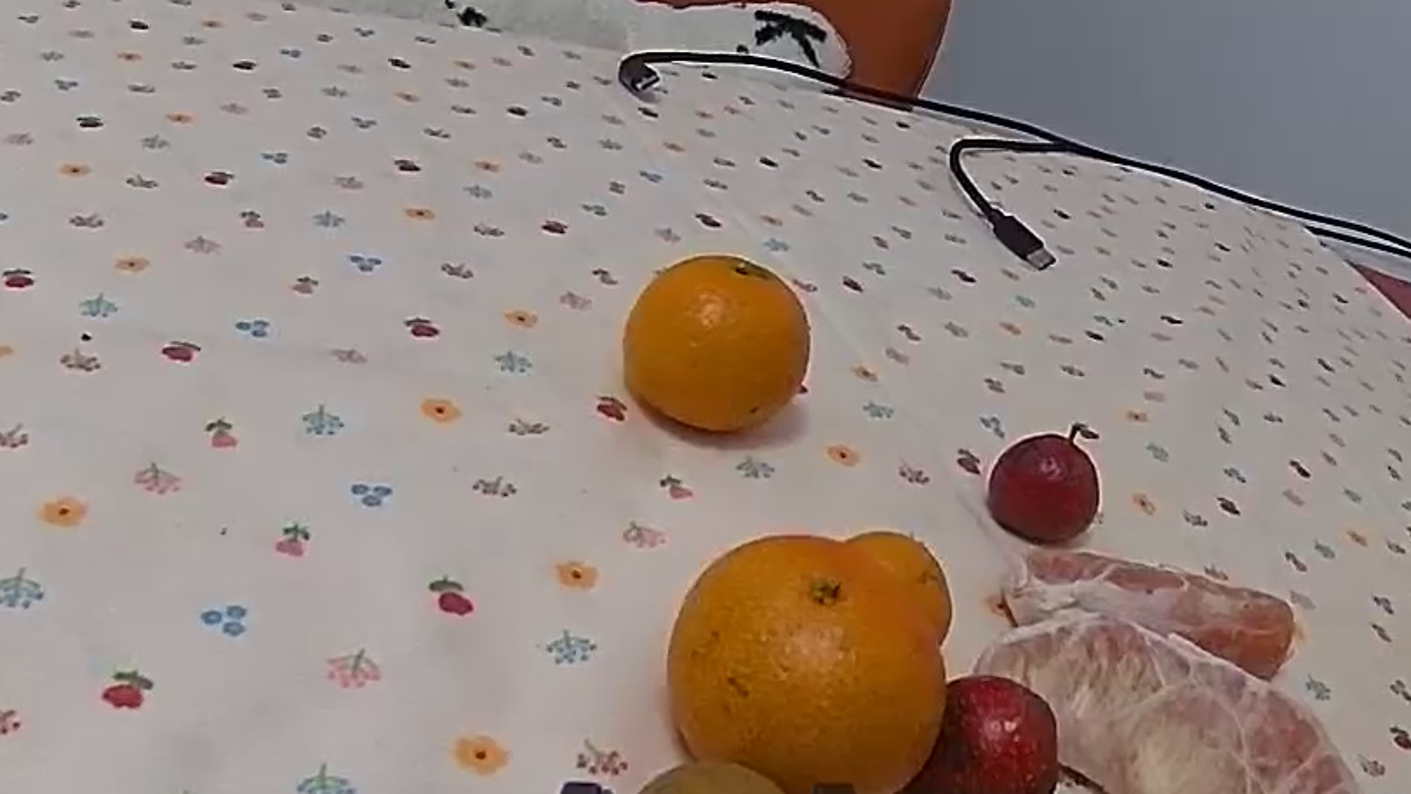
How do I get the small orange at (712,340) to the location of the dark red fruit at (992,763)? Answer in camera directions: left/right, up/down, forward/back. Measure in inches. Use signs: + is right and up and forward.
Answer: +1.7, -2.9, -2.7
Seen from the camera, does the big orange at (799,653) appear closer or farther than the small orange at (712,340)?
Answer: closer
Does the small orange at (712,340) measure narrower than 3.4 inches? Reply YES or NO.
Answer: YES
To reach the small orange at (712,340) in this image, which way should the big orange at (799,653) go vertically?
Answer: up
